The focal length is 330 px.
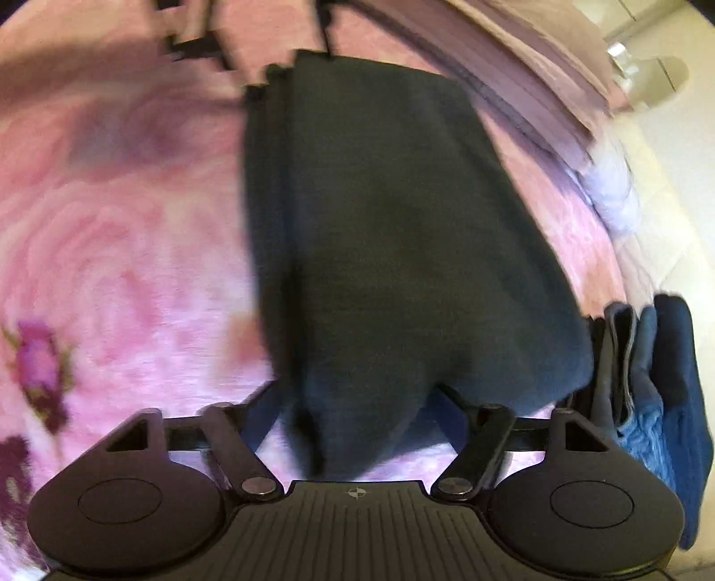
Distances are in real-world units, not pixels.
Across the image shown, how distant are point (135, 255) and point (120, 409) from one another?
7.2 cm

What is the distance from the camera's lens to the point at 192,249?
153mm

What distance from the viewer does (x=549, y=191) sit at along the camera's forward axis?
459mm

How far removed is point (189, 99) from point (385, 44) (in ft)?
1.106

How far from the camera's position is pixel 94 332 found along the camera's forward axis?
4.65 inches

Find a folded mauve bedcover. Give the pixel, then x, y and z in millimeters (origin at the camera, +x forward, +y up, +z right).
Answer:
[513,67], at (398, 405, 265)

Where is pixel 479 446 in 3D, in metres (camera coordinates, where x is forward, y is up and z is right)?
(0.072, -0.031, 0.030)

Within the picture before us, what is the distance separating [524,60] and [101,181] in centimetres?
57.8

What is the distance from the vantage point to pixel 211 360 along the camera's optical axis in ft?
0.469

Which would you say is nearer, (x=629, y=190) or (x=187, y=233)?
(x=187, y=233)

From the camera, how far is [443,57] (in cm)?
43.7

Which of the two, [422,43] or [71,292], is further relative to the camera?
[422,43]

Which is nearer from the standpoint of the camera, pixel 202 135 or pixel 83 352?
pixel 83 352

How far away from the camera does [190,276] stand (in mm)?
149

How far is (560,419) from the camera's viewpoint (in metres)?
0.078

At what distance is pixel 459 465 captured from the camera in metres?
0.065

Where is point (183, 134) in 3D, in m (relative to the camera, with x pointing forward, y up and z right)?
(0.170, 0.111, -0.105)

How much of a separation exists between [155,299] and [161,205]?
5.3 centimetres
